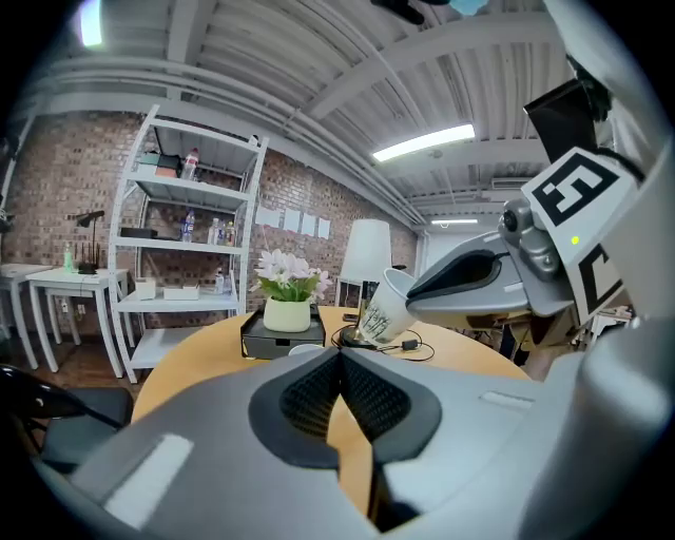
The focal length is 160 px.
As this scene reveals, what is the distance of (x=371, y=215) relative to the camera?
3.266 metres

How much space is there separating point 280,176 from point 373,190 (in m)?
2.182

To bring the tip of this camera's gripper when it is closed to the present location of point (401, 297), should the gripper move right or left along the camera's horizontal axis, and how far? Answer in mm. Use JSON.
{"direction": "right", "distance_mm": 57}

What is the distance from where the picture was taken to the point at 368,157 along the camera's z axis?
2.502 meters

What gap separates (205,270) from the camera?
4.402ft

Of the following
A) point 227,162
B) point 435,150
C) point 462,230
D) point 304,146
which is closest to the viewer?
point 227,162

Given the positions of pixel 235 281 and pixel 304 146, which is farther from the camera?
pixel 304 146

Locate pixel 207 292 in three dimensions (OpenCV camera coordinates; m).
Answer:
(-1.145, 0.209, 1.176)

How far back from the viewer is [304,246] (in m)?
2.182

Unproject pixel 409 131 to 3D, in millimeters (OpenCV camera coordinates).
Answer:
(1036, -1952, 1702)

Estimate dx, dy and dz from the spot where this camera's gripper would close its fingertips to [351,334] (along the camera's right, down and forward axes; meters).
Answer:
(0.039, 0.149, 0.355)

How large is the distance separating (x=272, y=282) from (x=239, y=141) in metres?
1.300

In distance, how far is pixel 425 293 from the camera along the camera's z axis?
131 mm

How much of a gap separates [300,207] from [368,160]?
166.7cm

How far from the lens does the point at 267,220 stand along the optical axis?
1766 millimetres

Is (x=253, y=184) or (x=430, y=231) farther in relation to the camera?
(x=430, y=231)

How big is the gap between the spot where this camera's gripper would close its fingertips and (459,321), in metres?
0.088

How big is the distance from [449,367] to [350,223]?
107.05 inches

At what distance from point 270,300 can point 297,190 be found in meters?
2.027

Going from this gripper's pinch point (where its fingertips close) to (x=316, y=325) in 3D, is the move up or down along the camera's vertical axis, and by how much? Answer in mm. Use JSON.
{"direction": "down", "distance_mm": 105}

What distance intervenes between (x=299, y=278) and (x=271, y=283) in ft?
0.241

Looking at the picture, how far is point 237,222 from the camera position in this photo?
1495 millimetres

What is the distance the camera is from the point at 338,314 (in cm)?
74.6

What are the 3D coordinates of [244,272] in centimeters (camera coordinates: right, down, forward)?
(-68.6, 2.6, 108.6)

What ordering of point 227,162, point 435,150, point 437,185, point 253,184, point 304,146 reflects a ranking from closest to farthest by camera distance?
point 253,184 < point 227,162 < point 435,150 < point 304,146 < point 437,185

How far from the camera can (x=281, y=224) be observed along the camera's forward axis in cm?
190.1

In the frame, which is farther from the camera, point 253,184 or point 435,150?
point 435,150
